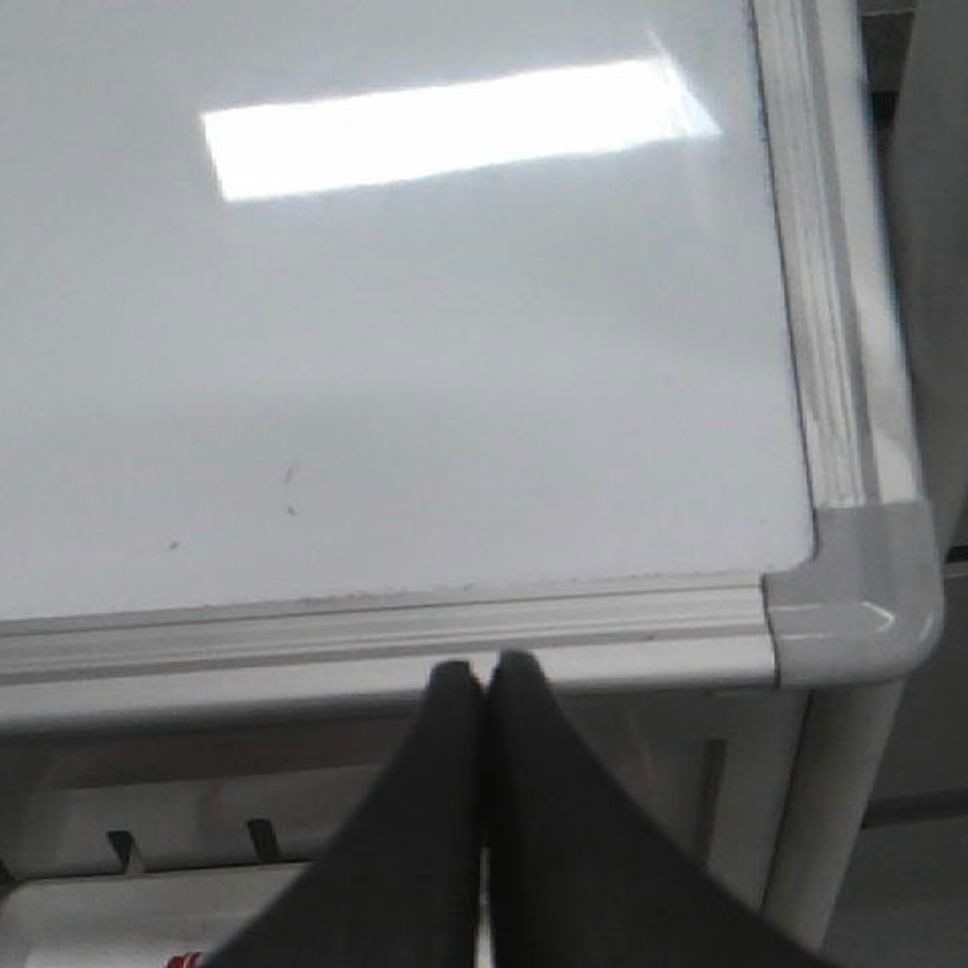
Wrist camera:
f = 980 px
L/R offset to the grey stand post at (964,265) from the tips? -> Right: 8.3 cm
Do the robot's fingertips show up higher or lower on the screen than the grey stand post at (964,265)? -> Lower
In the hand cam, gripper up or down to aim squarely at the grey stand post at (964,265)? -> Up
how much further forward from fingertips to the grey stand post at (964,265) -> Approx. 7.4 cm
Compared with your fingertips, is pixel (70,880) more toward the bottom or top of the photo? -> Bottom
